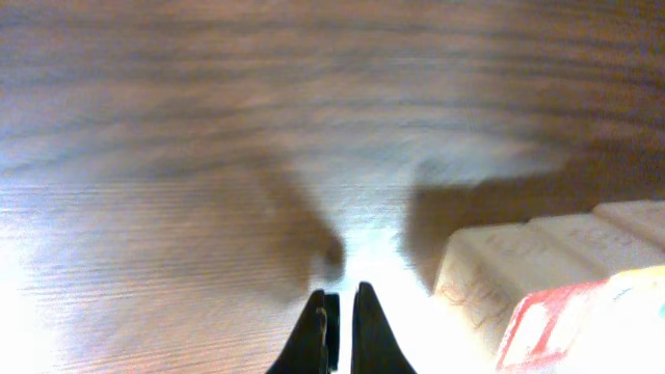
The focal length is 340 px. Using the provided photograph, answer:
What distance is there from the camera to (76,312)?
0.271 feet

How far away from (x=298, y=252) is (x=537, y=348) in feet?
0.235

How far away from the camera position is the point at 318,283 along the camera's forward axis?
101mm

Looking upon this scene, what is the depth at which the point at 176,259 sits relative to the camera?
8.5 cm

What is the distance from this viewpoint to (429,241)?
10.7 centimetres

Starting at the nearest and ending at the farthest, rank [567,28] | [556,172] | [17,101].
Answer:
[17,101] < [567,28] < [556,172]

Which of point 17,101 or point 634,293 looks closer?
point 17,101

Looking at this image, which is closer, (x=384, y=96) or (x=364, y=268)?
(x=384, y=96)

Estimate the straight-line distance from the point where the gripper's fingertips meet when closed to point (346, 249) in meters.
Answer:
0.017

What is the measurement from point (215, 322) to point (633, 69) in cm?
14.6

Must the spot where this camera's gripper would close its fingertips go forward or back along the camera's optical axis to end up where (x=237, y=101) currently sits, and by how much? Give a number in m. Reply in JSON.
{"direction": "back", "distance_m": 0.022}

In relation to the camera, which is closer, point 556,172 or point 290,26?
point 290,26

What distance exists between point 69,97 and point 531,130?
0.115 metres

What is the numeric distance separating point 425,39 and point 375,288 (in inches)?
2.91

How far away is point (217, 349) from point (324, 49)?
0.295 feet

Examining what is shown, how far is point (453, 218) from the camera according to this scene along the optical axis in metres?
0.106

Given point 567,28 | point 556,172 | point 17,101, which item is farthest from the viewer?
point 556,172

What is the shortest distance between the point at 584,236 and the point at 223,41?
0.389 ft

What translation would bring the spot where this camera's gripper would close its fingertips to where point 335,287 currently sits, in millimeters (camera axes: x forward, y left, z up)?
(8, -1, 3)

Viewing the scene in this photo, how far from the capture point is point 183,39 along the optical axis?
0.215 feet

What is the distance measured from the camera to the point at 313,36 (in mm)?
72

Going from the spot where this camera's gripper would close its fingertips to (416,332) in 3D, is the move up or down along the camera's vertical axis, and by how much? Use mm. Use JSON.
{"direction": "down", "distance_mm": 20}

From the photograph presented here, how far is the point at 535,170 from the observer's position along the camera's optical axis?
107mm

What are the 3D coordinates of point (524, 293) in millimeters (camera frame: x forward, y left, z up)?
(84, -48, -26)

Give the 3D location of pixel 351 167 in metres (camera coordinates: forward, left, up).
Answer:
(0.088, -0.005, 0.005)

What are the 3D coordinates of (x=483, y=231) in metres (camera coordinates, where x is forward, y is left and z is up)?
(0.108, -0.048, -0.014)

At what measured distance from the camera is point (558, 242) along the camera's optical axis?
104 mm
